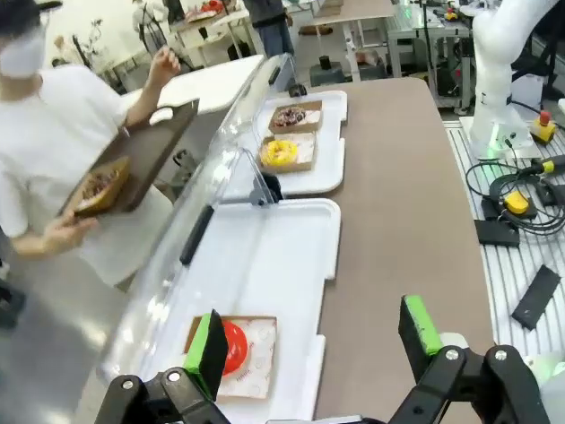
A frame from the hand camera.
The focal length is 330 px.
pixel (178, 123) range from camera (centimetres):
69.4
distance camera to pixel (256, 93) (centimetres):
65.2
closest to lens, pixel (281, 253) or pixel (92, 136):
pixel (281, 253)
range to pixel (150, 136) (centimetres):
70.3
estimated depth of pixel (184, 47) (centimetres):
362.4
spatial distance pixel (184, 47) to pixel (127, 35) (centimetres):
117.7
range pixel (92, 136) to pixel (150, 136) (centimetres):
16.7
